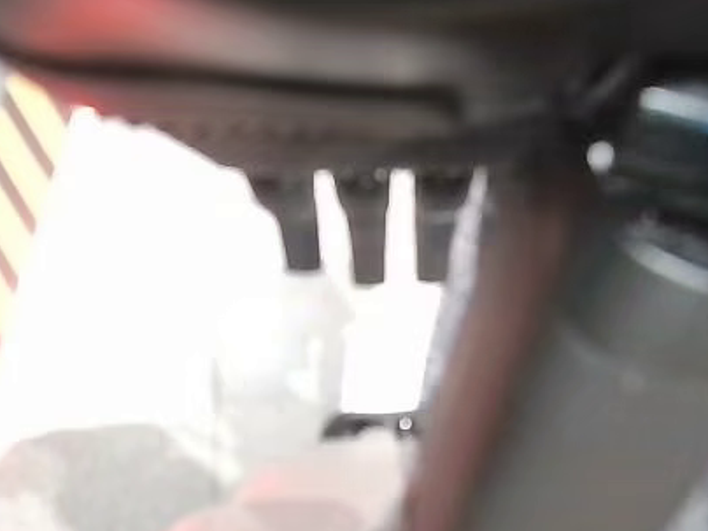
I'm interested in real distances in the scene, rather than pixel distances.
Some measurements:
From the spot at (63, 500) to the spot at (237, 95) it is 0.54 meters.
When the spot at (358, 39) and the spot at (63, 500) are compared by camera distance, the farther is the spot at (63, 500).
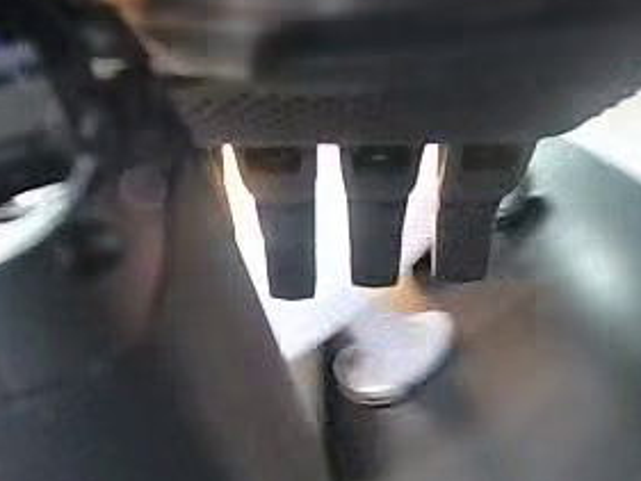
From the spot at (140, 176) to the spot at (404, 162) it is 0.07 meters.
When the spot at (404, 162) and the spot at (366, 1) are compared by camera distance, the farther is the spot at (404, 162).
